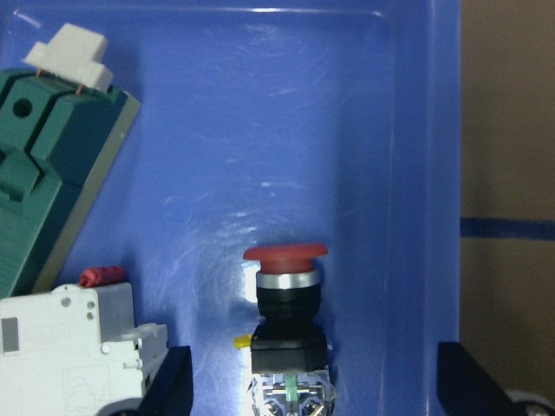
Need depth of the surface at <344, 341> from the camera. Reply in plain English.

The surface at <344, 341> lies at roughly 0.198 m from the camera.

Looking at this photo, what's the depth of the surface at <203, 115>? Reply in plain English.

The distance from the camera to the surface at <203, 115> is 0.214 m.

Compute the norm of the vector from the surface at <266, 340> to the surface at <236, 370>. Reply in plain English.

The 3D distance between the surface at <266, 340> and the surface at <236, 370> comes to 0.040 m.

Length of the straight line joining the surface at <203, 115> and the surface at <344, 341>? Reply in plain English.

Measured point to point, the surface at <203, 115> and the surface at <344, 341> are 0.137 m apart.

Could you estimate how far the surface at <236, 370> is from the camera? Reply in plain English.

Judging by eye, the surface at <236, 370> is 0.200 m from the camera.

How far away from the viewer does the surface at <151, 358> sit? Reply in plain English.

Looking through the camera, the surface at <151, 358> is about 0.180 m away.

